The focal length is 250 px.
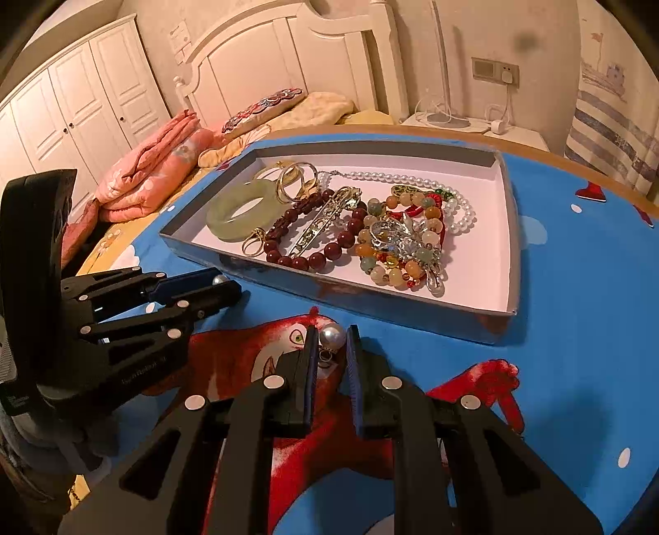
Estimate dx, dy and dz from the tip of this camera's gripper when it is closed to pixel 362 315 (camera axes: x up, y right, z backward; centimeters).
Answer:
(1.2, 1.7, -1.4)

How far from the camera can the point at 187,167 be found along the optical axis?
0.93 meters

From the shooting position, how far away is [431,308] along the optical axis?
109 millimetres

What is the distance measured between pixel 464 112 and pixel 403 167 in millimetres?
820

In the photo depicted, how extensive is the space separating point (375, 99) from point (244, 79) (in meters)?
0.75

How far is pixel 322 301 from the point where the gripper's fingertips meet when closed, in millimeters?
29

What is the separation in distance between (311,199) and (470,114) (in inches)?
35.92

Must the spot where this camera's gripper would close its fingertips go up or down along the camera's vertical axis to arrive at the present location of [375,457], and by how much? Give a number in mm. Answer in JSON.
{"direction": "down", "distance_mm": 48}

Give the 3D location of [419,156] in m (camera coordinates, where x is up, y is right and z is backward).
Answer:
(0.112, 0.086, -0.217)

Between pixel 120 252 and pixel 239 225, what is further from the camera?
pixel 120 252

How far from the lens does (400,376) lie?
0.12 m

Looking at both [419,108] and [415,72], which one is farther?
[419,108]

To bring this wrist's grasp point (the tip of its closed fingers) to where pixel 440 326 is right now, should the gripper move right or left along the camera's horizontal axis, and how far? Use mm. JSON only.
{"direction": "right", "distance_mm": 54}

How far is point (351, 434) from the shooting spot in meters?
0.10

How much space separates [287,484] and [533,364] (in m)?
0.14

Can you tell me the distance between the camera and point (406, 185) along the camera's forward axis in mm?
214

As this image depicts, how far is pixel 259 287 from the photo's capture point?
17.6 centimetres

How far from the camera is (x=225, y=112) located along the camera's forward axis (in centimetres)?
126.6

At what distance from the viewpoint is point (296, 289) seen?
0.15 m

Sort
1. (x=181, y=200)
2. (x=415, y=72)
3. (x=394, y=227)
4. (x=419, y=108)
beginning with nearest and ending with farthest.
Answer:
(x=394, y=227)
(x=181, y=200)
(x=415, y=72)
(x=419, y=108)

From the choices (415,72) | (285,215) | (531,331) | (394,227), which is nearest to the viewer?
(531,331)

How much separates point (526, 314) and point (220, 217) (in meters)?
0.27

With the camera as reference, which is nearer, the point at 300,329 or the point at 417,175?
the point at 300,329

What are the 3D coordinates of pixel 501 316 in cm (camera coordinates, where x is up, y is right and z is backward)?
(-1.9, 7.4, -9.1)

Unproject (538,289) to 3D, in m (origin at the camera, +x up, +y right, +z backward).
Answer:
(-0.011, 0.132, -0.122)

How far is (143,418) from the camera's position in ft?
0.40

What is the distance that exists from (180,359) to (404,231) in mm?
146
